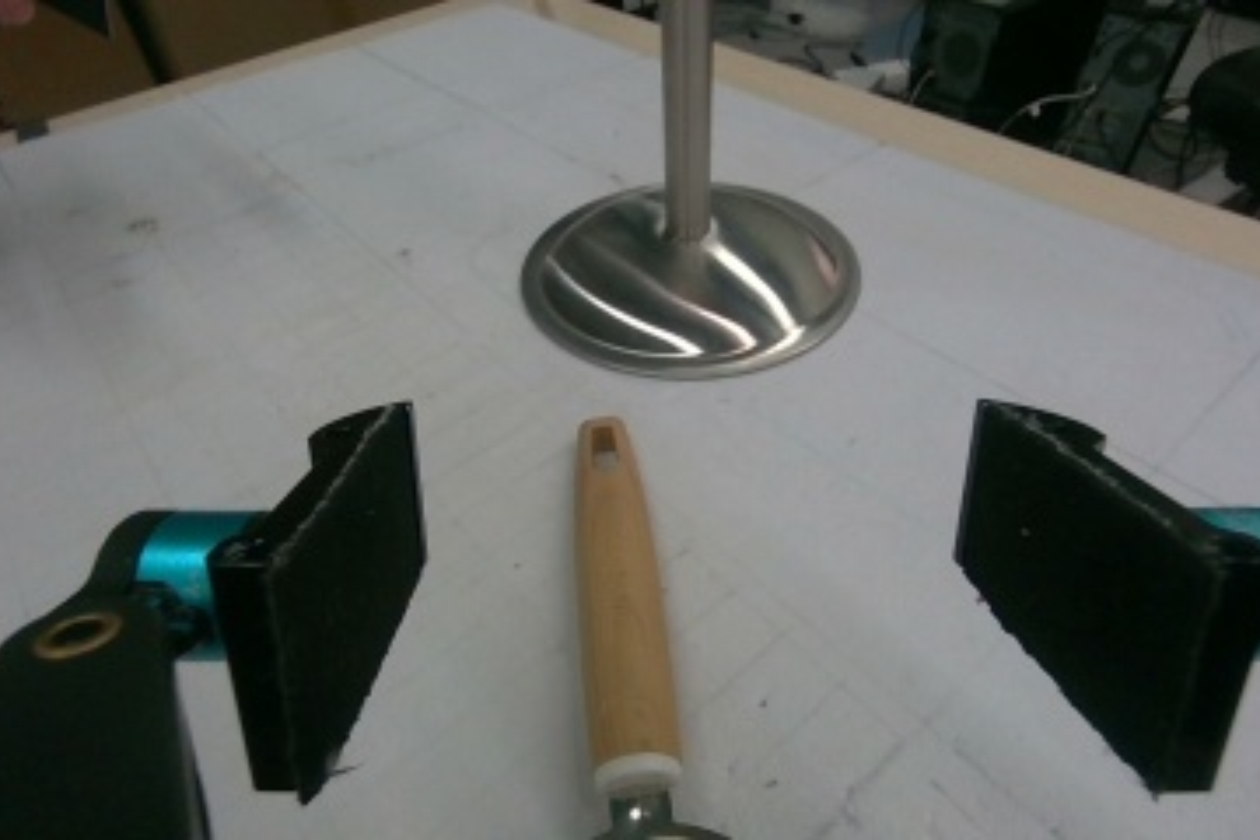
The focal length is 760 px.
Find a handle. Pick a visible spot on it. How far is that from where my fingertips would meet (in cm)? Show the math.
Where the fingertips would meet: pixel (671, 463), depth ≈ 11.2 cm
Handle: pixel (624, 638), depth ≈ 19.0 cm
Forward = object depth - fingertip depth = 19.0 - 11.2 = 7.8 cm
Right of the fingertips ≈ -0.6 cm
Down from the fingertips ≈ 4.8 cm
Total distance = √(forward² + right² + down²) = √(7.8² + (-0.6)² + 4.8²) = 9.2 cm
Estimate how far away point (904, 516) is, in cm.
23.5
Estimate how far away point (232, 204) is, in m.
0.412
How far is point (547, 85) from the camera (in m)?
0.502
